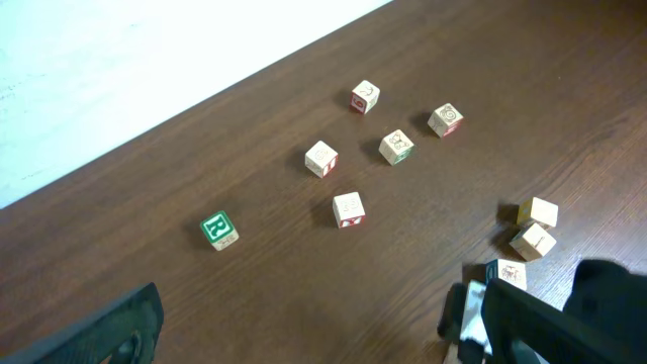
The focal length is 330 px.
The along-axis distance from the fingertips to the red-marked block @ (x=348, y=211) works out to 10.4 inches.
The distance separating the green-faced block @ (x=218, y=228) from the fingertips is 11.9 inches.
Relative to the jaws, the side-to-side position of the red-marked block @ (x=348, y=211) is 1.1 inches right.
